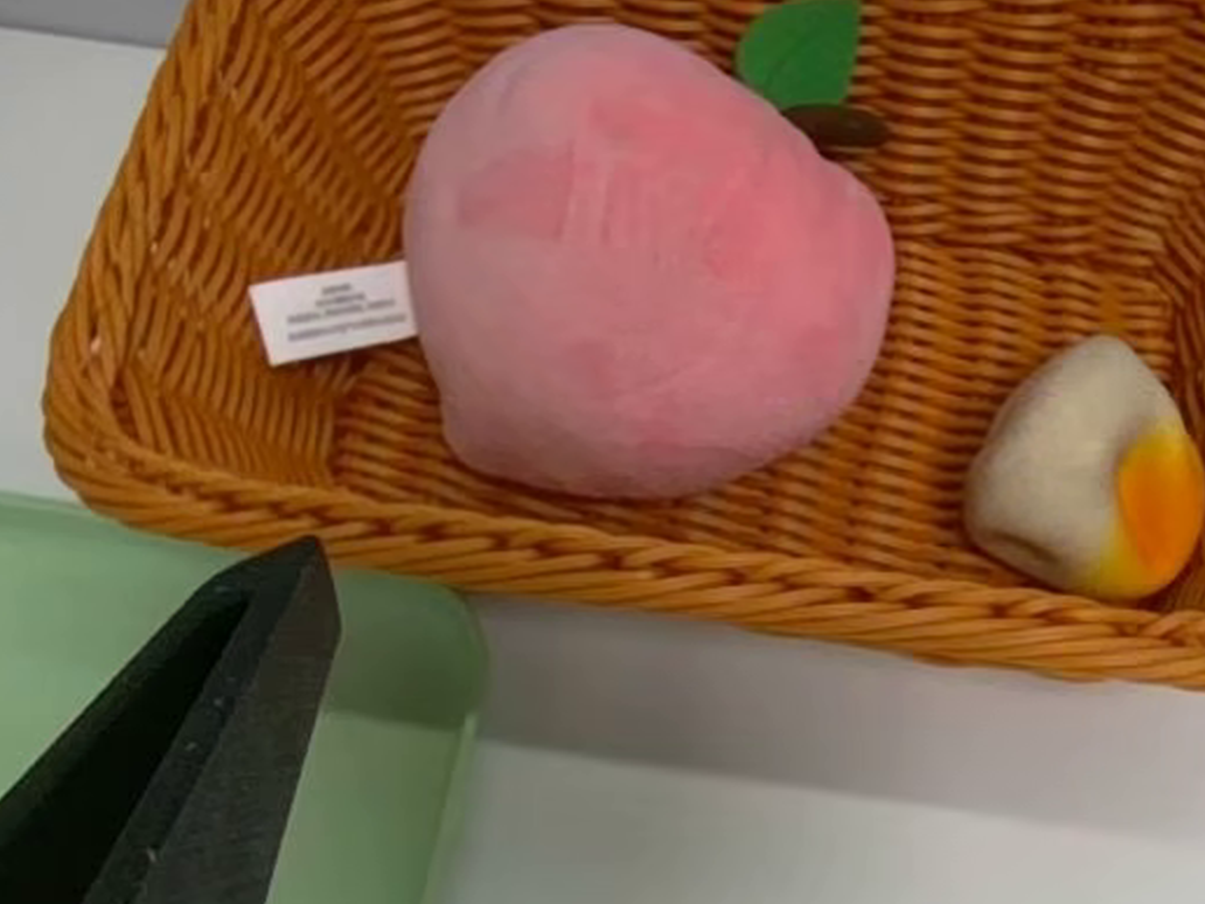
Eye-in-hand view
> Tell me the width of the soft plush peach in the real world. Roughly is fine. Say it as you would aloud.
One hundred sixteen millimetres
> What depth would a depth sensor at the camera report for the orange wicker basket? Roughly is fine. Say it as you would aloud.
Four hundred eighteen millimetres
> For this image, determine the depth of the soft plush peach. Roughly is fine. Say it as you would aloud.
Three hundred thirty-six millimetres
